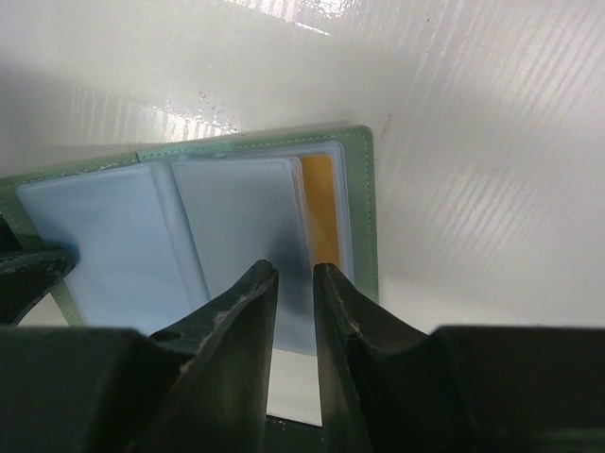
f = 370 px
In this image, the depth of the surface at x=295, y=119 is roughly 0.157 m.
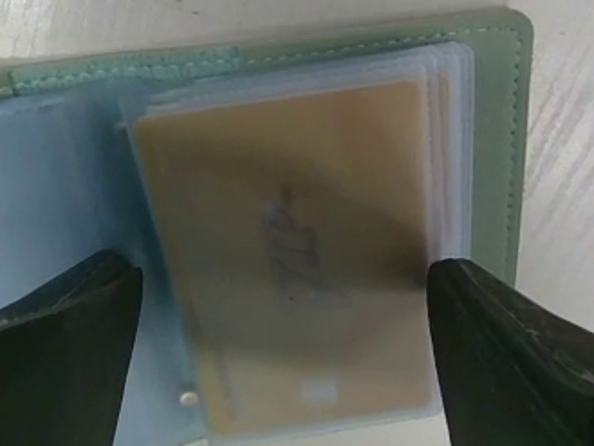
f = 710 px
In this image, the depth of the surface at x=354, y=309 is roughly 0.160 m.
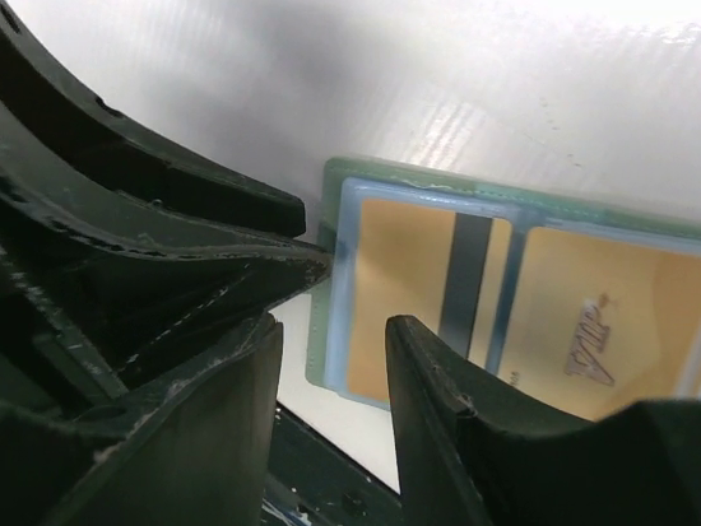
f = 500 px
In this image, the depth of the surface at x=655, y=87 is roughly 0.148 m.
